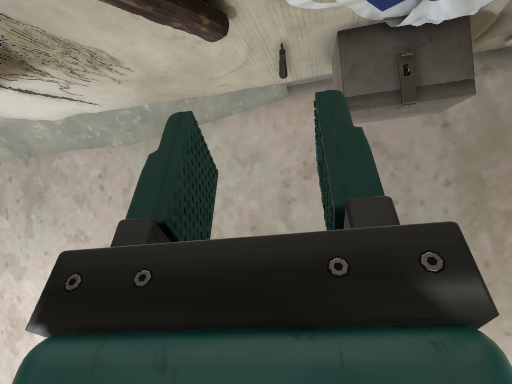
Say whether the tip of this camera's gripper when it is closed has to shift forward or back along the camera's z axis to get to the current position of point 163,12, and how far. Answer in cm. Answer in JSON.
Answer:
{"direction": "forward", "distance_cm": 14.3}

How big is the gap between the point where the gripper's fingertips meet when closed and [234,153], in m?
0.53

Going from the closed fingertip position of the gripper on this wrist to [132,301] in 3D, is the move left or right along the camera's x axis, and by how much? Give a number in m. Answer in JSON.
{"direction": "left", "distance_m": 0.029}

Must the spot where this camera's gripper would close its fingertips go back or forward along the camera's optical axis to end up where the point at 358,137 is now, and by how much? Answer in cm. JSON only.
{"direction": "back", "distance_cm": 3.7}

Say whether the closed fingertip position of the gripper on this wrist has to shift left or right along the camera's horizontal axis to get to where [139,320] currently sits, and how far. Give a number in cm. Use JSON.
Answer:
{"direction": "left", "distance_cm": 2.6}

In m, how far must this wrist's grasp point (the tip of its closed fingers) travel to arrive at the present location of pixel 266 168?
0.51

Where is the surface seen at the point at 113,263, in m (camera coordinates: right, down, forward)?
(-0.034, 0.017, 0.072)

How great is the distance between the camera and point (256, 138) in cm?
64.4

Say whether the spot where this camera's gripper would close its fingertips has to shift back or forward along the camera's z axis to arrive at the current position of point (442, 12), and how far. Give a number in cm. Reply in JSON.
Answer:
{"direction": "forward", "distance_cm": 18.7}

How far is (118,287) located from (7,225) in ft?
3.24

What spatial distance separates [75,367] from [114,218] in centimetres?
74.7

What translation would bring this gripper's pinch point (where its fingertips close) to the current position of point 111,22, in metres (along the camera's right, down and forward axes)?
(-0.158, -0.160, 0.198)

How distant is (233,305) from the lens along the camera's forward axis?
0.06 meters

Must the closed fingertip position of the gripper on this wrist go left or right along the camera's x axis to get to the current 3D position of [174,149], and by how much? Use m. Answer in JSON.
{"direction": "left", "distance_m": 0.030}

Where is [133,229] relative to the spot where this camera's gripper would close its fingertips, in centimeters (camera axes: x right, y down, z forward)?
(-3.6, 3.4, -4.5)

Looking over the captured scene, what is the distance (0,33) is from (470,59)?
541 millimetres

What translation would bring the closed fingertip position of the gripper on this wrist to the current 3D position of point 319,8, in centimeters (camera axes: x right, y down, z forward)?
(7.0, -18.4, 21.2)

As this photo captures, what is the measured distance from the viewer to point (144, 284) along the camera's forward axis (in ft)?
0.22

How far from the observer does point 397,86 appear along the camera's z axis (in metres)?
0.39

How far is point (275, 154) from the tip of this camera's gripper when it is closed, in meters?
0.51
